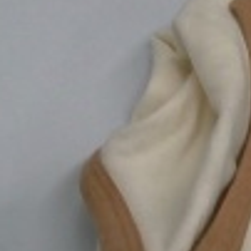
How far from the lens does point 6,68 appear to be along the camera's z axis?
22.6 cm

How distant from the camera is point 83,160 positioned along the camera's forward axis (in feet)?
0.667

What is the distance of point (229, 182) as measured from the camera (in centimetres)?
16.5

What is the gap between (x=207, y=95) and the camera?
7.31 inches

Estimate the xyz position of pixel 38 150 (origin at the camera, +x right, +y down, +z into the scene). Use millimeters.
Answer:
(-32, 10, 203)

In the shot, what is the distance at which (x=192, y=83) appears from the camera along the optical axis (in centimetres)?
19.9

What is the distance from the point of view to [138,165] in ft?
0.575

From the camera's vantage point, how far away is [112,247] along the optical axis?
5.96 inches

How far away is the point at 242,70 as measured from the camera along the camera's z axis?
0.623ft

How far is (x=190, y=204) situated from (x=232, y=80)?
53 mm

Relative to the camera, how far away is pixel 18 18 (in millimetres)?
246

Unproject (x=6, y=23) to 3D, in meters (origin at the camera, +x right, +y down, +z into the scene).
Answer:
(-0.050, -0.043, 0.243)

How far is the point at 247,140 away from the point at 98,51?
90mm

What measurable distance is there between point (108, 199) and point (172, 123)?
0.131 feet

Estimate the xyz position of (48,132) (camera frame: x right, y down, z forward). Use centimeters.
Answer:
(-2.9, 0.3, 20.9)
